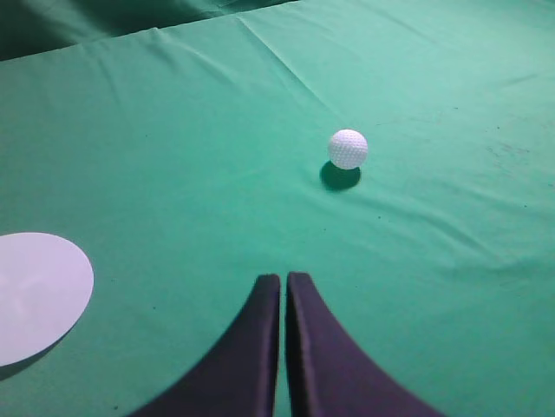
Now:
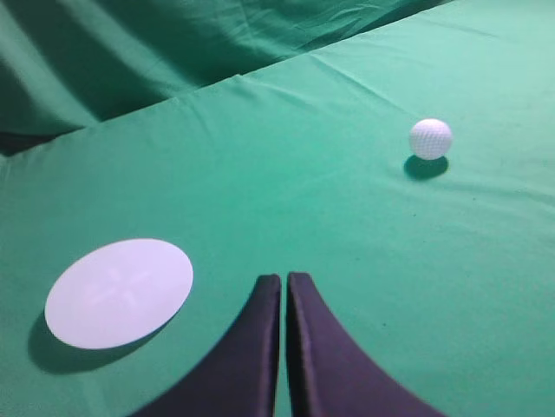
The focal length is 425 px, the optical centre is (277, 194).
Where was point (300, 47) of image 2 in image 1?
[227, 5]
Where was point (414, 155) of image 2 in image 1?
[330, 161]
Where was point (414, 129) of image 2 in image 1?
[334, 139]
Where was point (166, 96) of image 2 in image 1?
[69, 42]
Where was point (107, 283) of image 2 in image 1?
out of view
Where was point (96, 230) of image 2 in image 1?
out of view
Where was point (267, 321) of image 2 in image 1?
on the gripper
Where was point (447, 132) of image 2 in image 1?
[364, 146]
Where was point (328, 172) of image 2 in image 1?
[246, 169]
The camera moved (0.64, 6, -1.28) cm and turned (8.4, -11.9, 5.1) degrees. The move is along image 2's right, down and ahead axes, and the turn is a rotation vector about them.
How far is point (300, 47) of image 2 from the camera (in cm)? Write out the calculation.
Same point in image 1: (227, 5)
Lens distortion: small
Without the rotation = (227, 5) rotated by (-8.4, 11.9, -5.1) degrees = (303, 78)
Disparity in y = 78 − 47 = 31 px
Pixels from centre = 78 − 194 = -116 px
Depth = (focal length × move down − pixels from centre × move ahead) ÷ disparity = (425 × 6 − (-116) × (-1.28)) ÷ 31 = (2550 − 148.48) ÷ 31 = 2401.52 ÷ 31 = 77.5 cm
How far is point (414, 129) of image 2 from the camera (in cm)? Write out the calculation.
Same point in image 1: (334, 139)
Lens distortion: small
Without the rotation = (334, 139) rotated by (-8.4, 11.9, -5.1) degrees = (424, 191)
Disparity in y = 191 − 129 = 62 px
Pixels from centre = 191 − 194 = -3 px
Depth = (focal length × move down − pixels from centre × move ahead) ÷ disparity = (425 × 6 − (-3) × (-1.28)) ÷ 62 = (2550 − 3.84) ÷ 62 = 2546.16 ÷ 62 = 41.1 cm
